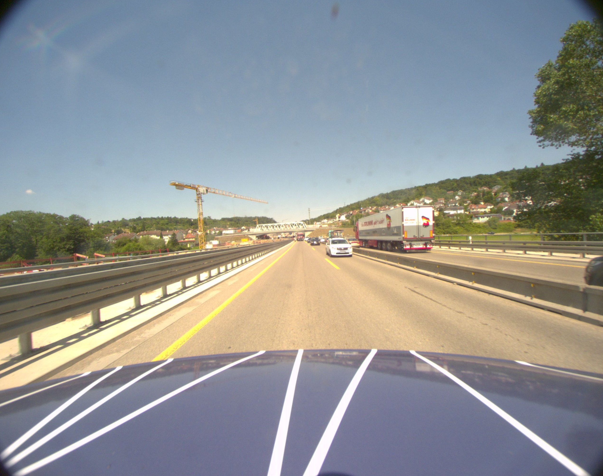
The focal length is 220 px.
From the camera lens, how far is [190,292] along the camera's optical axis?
7.00 m

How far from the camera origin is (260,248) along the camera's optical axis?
62.5ft

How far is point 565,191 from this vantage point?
18725 millimetres

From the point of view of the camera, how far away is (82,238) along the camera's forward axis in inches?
2721

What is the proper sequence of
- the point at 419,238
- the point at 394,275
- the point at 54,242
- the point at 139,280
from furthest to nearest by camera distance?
1. the point at 54,242
2. the point at 419,238
3. the point at 394,275
4. the point at 139,280

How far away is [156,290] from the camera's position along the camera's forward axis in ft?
17.3

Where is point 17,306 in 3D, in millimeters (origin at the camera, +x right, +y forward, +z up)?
(-3547, 2700, -858)

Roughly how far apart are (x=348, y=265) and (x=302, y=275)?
382cm

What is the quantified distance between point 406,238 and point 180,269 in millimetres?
16101

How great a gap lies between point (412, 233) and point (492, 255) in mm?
5066

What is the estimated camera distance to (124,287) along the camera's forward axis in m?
4.33

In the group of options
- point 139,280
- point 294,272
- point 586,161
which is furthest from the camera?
point 586,161

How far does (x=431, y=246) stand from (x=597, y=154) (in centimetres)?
1752

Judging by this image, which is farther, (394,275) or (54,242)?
(54,242)

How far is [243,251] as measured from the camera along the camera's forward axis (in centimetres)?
1323

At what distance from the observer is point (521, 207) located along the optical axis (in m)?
21.0

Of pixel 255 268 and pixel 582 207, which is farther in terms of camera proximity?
pixel 582 207

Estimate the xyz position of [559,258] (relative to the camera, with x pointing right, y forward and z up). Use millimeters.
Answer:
(13532, 11357, -1102)

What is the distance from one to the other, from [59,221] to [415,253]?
308ft

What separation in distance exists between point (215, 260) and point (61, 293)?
6.03 meters

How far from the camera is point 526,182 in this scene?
20538 millimetres

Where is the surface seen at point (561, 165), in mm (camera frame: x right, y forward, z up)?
(26716, 22337, 7446)

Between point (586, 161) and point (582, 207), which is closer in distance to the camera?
point (582, 207)
